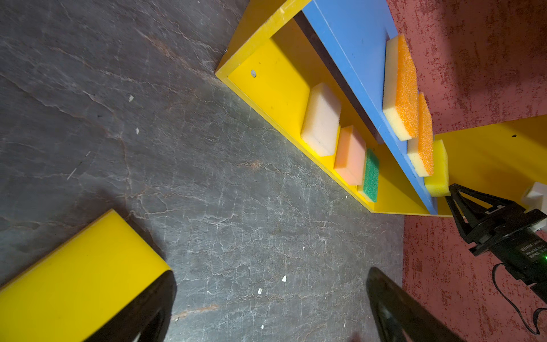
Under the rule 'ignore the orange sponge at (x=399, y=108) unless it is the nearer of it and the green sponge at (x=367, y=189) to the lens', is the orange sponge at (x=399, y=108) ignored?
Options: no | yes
no
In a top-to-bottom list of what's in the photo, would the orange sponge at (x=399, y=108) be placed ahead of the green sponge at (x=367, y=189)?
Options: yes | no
yes
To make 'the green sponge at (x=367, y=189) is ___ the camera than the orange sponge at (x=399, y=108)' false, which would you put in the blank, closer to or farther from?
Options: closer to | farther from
closer to
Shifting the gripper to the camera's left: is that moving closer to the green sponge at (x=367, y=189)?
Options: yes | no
no
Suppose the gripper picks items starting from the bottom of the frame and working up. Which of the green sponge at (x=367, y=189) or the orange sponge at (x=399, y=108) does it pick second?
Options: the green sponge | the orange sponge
the orange sponge
